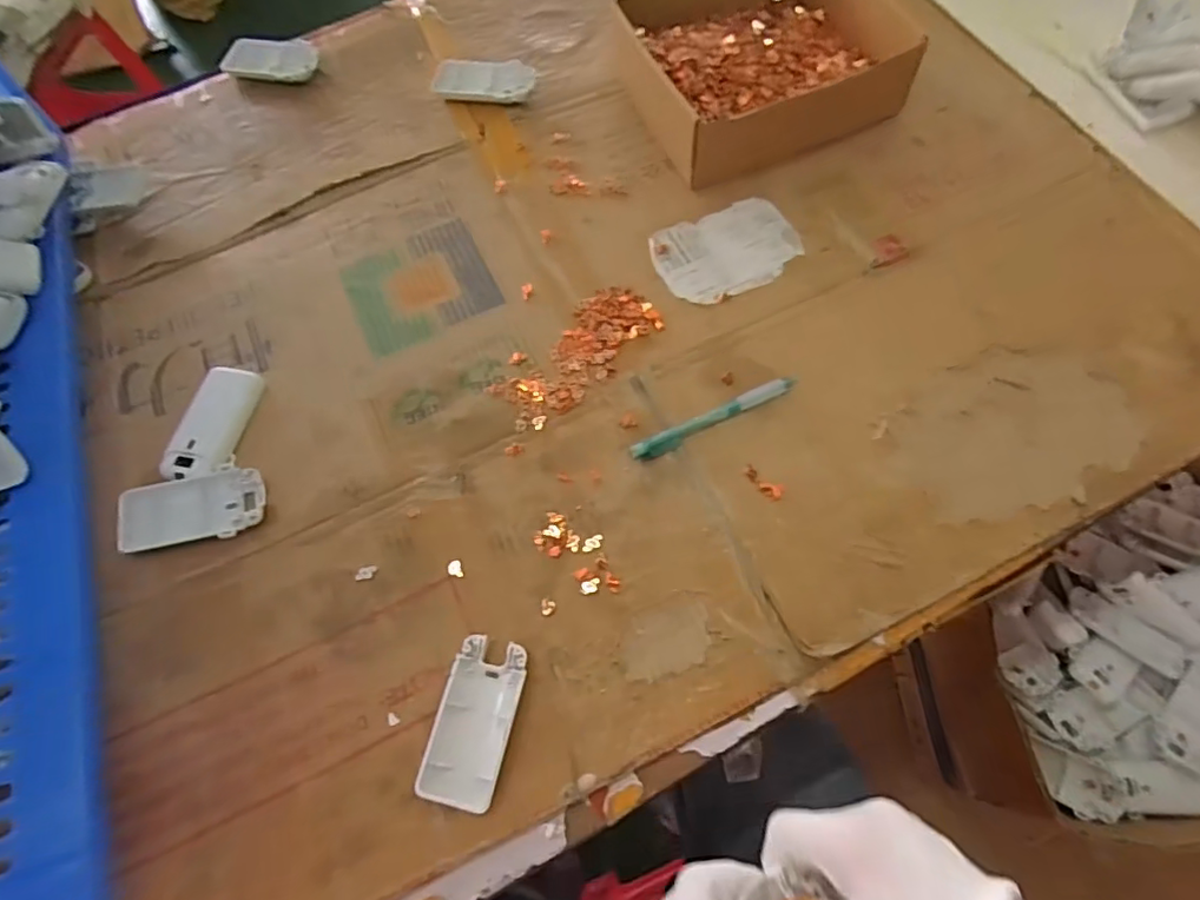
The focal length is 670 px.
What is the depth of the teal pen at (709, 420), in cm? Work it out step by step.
Opposite edges: (632, 457), (792, 380)
Physical span across the view ≈ 12.8 cm
Apparent span = √((792 − 632)² + (457 − 380)²) = 178 px
Distance = focal length × physical span / apparent span = 670 × 12.8 / 178 = 48.2 cm
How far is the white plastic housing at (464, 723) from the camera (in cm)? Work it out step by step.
Opposite edges: (510, 642), (459, 811)
Physical span across the view ≈ 10.8 cm
Apparent span = √((510 − 459)² + (811 − 642)²) = 177 px
Distance = focal length × physical span / apparent span = 670 × 10.8 / 177 = 40.9 cm
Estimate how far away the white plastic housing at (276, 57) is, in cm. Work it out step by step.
Opposite edges: (220, 62), (319, 61)
Physical span across the view ≈ 10.0 cm
Apparent span = √((319 − 220)² + (62 − 61)²) = 99 px
Distance = focal length × physical span / apparent span = 670 × 10.0 / 99 = 67.7 cm
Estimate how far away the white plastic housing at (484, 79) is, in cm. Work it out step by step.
Opposite edges: (432, 82), (537, 82)
Physical span across the view ≈ 10.0 cm
Apparent span = 537 − 432 = 105 px
Distance = focal length × physical span / apparent span = 670 × 10.0 / 105 = 63.8 cm
